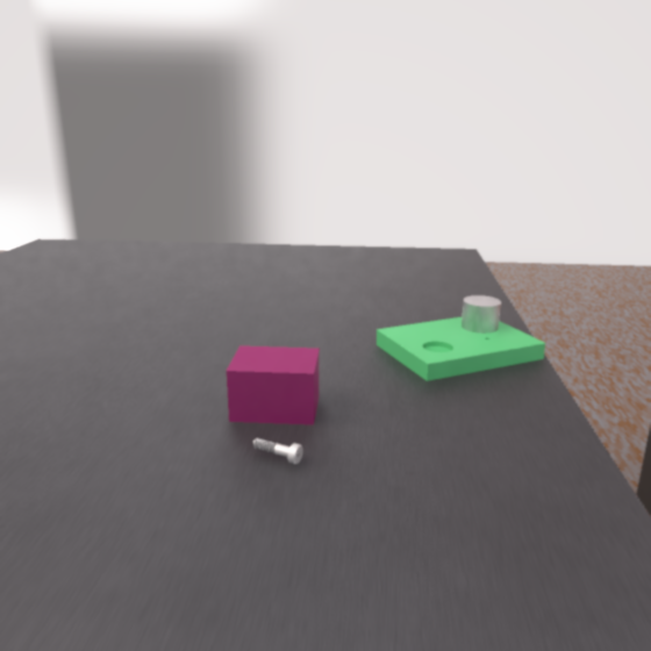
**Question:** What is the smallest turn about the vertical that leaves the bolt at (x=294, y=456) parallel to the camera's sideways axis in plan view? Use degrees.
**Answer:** 26°

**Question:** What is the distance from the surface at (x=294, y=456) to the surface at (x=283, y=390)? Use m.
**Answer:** 0.06 m

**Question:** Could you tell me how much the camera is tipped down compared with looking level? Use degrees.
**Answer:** 20°

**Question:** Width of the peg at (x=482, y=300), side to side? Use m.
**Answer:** 0.03 m

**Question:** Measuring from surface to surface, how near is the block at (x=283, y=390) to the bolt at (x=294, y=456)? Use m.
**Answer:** 0.03 m

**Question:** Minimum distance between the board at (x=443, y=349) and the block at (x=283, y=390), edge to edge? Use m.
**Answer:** 0.09 m

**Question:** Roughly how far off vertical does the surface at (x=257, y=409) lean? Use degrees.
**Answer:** 0°

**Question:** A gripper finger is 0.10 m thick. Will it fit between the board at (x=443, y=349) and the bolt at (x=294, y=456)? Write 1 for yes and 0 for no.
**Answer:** 1

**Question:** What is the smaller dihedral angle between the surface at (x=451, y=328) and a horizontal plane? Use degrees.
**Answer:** 0°

